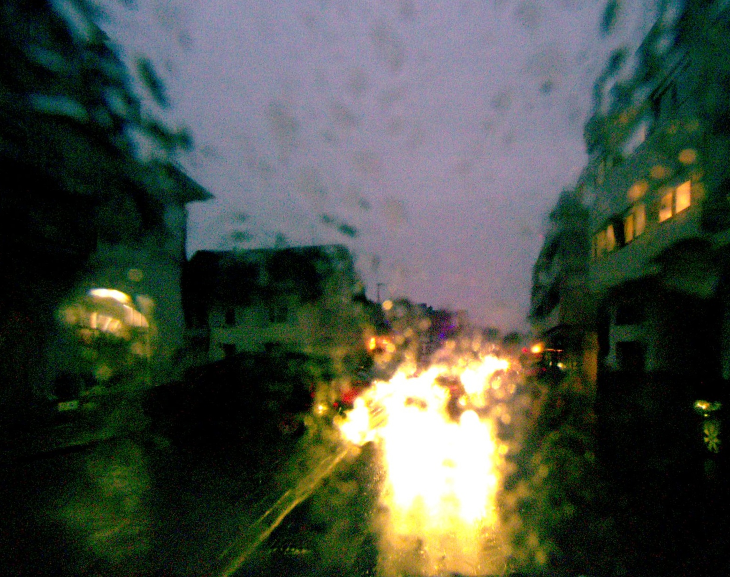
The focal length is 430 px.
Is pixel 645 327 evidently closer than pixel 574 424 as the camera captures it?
No

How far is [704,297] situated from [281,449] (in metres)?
14.0

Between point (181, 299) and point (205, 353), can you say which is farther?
point (205, 353)

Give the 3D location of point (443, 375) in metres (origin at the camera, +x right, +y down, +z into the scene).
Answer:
(2.83, 3.10, 14.82)

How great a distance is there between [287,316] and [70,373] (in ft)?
79.9

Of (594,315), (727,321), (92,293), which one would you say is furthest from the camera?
(594,315)

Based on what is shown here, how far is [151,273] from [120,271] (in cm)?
133

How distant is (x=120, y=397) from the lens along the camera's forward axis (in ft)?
41.3

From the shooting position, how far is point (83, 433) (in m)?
9.53

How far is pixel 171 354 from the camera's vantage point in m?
15.0

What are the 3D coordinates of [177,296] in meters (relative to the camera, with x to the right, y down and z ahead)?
(-6.07, 0.39, 15.69)

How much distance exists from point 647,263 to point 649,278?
0.52 m

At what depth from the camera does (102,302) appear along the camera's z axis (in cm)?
1236

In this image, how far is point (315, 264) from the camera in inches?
1295

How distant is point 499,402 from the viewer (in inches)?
613

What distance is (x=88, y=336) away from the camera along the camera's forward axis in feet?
42.3

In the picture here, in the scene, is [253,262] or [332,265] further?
[253,262]

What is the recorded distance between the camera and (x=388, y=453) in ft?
24.6

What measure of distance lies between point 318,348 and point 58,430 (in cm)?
2000

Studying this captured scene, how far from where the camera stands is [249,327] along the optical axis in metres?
31.0

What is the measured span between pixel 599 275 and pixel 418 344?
36.9 meters

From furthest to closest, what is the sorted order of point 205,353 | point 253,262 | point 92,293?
1. point 253,262
2. point 205,353
3. point 92,293

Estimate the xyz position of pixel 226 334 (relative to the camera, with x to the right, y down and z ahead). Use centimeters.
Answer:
(-928, 336, 3151)
